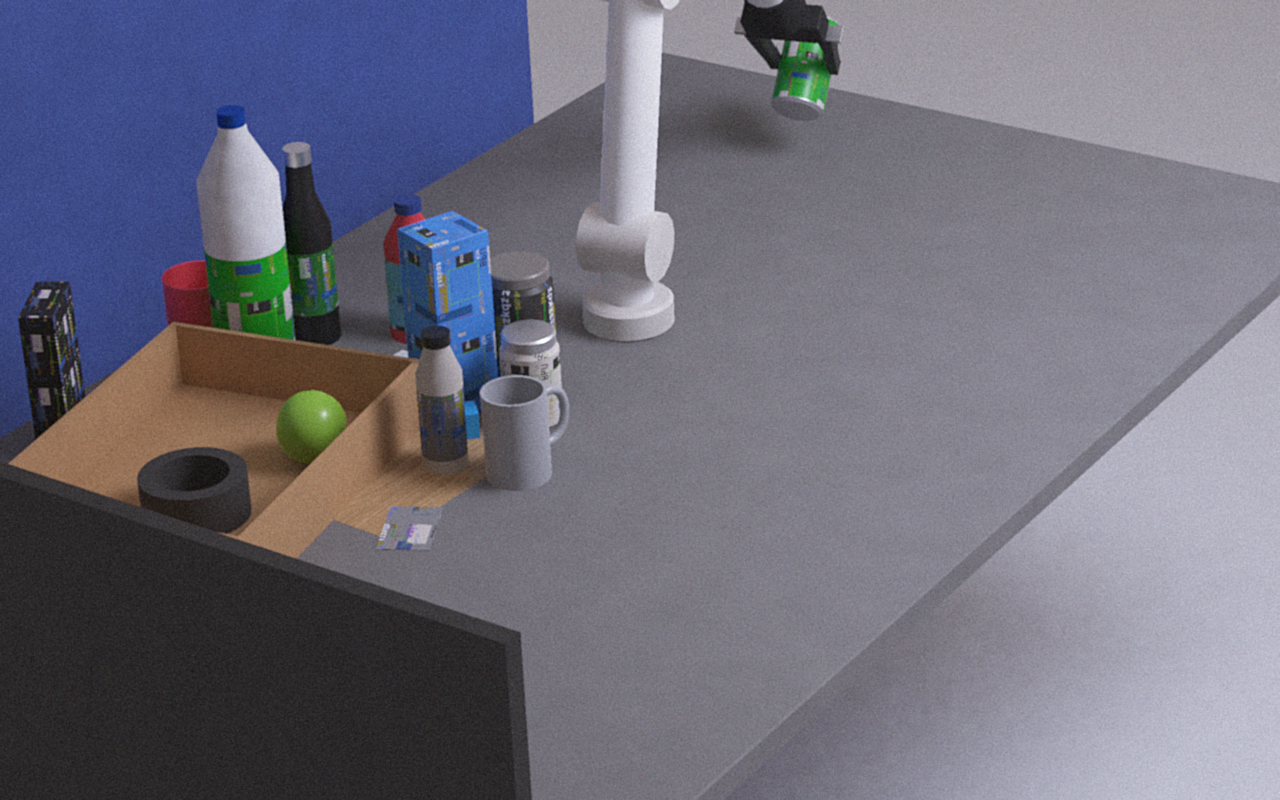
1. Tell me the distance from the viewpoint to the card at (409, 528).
approximately 10.9 feet
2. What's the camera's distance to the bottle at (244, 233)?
approximately 11.5 feet
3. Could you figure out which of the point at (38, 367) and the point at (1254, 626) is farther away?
the point at (1254, 626)
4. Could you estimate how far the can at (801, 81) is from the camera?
approximately 13.2 feet
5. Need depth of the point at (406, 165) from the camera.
approximately 14.5 feet
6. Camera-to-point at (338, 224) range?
approximately 14.1 feet
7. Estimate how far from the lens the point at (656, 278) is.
approximately 12.0 feet
